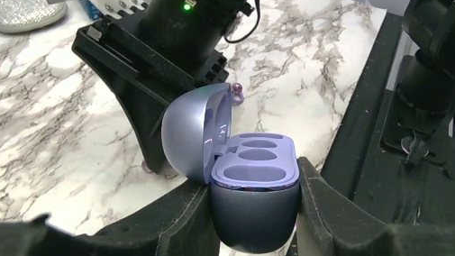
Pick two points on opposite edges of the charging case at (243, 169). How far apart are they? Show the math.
True size ≈ 5.3 cm
Endpoints: (190, 91), (289, 238)
Size in the image = sqrt((289 - 190)^2 + (238 - 91)^2) = 177 px
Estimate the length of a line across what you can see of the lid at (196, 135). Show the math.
True size ≈ 2.8 cm
Endpoints: (196, 89), (196, 180)
Size in the image = 180 - 89 = 91 px
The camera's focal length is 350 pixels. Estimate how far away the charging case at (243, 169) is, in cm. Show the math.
Distance from the camera = focal length * true size / size in the image = 350 * 5.3 / 177 = 10.5 cm
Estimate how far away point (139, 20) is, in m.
0.25
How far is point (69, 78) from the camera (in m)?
0.40
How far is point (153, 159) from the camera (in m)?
0.29
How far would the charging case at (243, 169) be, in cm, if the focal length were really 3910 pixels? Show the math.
Distance from the camera = focal length * true size / size in the image = 3910 * 5.3 / 177 = 117.1 cm
